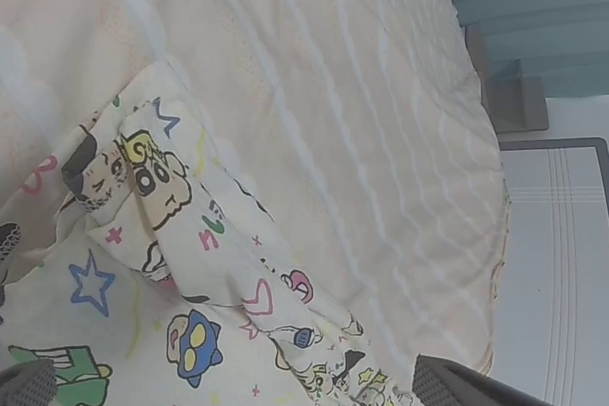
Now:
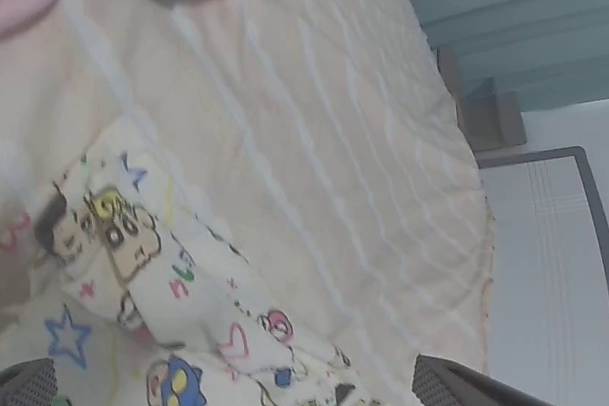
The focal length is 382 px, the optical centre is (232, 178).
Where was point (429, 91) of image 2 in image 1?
[455, 67]
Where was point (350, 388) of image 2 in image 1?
[360, 355]
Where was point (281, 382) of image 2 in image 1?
[300, 341]
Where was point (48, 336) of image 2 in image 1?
[72, 282]
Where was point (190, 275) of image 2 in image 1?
[220, 227]
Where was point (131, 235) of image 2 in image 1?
[162, 182]
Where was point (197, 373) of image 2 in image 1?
[215, 329]
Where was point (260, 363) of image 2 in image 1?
[281, 322]
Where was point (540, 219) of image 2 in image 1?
[556, 207]
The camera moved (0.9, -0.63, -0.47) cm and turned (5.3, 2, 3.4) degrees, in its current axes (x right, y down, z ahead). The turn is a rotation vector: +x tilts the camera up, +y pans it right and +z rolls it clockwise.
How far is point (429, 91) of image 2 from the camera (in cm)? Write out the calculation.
Match in image 1: (455, 67)
Lens distortion: too large to triangulate
Estimated depth: about 88.7 cm
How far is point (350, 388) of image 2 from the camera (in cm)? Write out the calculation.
Match in image 1: (360, 355)
Lens distortion: too large to triangulate
Estimated depth: about 35.4 cm
